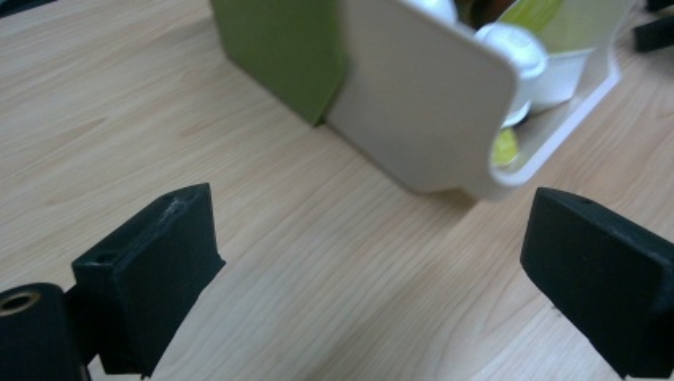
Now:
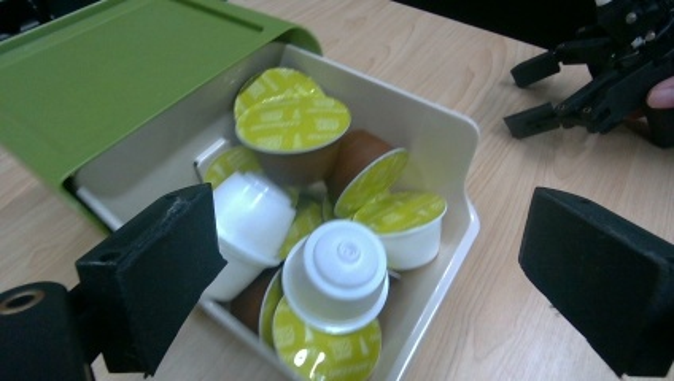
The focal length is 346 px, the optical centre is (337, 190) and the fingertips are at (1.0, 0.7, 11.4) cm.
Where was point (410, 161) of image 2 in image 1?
[560, 12]
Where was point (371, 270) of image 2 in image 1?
[535, 59]
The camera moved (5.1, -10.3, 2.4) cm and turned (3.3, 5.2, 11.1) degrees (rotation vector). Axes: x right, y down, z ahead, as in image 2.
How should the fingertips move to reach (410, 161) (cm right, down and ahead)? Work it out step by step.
In image 1: (560, 12)
Lens distortion: small
Corrected for the turn = (560, 12) rotated by (-3.3, -5.2, -11.1) degrees = (480, 11)
Parallax in y = 11 - 161 = -150 px
Pixels from centre = 11 - 190 = -179 px
Depth = (focal length × move down - pixels from centre × move ahead) / parallax = (346 × (-10.3) - (-179) × 2.4) / (-150) = (-3563.8 - (-429.6)) / (-150) = -3134.2 / (-150) = 20.9 cm
Right of the camera = (x - centre x) × depth / focal length = (410 - 337) × 20.9 / 346 = 4.4 cm
Down from the camera = (y - centre y) × depth / focal length = (161 - 190) × 20.9 / 346 = -1.8 cm
Offset = (right, down, depth) - fingertips = (4.4, -1.8, 20.9) - (1.0, 0.7, 11.4) = (3.4, -2.5, 9.5) cm
Between the fingers? no
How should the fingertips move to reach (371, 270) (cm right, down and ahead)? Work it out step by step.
In image 1: (535, 59)
Lens distortion: small
Corrected for the turn = (535, 59) rotated by (-3.3, -5.2, -11.1) degrees = (467, 56)
Parallax in y = 56 - 270 = -214 px
Pixels from centre = 56 - 190 = -134 px
Depth = (focal length × move down - pixels from centre × move ahead) / parallax = (346 × (-10.3) - (-134) × 2.4) / (-214) = (-3563.8 - (-321.6)) / (-214) = -3242.2 / (-214) = 15.2 cm
Right of the camera = (x - centre x) × depth / focal length = (371 - 337) × 15.2 / 346 = 1.5 cm
Down from the camera = (y - centre y) × depth / focal length = (270 - 190) × 15.2 / 346 = 3.5 cm
Offset = (right, down, depth) - fingertips = (1.5, 3.5, 15.2) - (1.0, 0.7, 11.4) = (0.5, 2.8, 3.8) cm
Between the fingers? no
